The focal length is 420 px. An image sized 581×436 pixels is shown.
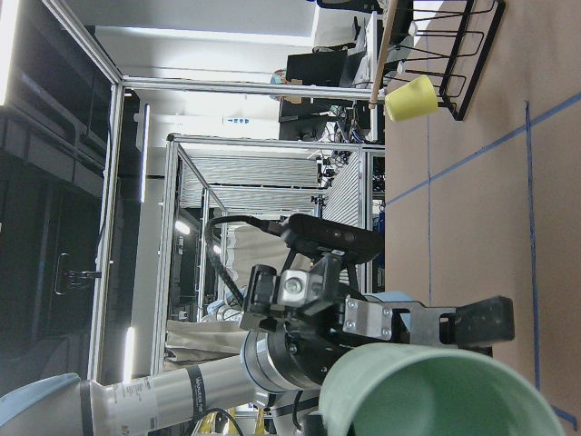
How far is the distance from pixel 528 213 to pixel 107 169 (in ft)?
4.01

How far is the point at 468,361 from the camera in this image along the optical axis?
7.85 inches

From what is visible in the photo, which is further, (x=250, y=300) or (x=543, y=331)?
(x=543, y=331)

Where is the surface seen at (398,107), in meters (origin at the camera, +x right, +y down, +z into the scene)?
(0.204, -0.209, 0.806)

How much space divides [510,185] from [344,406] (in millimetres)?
611

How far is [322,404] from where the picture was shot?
0.20 metres

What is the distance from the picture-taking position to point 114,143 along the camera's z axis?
137.7cm

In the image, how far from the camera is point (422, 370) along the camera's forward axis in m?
0.24

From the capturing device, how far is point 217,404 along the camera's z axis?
18.92 inches

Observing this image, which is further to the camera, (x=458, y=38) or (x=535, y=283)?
(x=458, y=38)

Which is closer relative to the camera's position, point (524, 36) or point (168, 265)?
point (524, 36)

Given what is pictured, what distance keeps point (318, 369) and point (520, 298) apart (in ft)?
1.51

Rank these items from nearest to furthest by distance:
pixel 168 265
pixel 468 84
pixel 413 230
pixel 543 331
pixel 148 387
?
pixel 148 387
pixel 543 331
pixel 468 84
pixel 413 230
pixel 168 265

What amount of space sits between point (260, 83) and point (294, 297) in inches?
48.81

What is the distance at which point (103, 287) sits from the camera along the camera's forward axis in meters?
1.32

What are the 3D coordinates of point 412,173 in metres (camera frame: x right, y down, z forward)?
(0.332, -0.117, 1.152)

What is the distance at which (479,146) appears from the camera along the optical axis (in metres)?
0.78

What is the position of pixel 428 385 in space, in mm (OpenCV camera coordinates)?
(79, 98, 243)

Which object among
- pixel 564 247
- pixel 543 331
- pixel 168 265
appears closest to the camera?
pixel 564 247

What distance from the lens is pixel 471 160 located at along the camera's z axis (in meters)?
0.81

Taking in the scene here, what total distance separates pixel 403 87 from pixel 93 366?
118.7cm

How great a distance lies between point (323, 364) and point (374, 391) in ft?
0.22

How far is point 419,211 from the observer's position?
108.6cm
